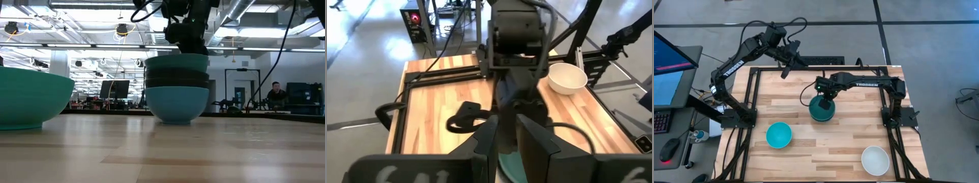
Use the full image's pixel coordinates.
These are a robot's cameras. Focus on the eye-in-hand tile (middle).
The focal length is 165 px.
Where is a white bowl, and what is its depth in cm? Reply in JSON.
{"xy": [567, 77], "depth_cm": 69.3}
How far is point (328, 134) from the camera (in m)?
1.455
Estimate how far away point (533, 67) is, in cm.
21.8
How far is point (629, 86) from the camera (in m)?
1.867
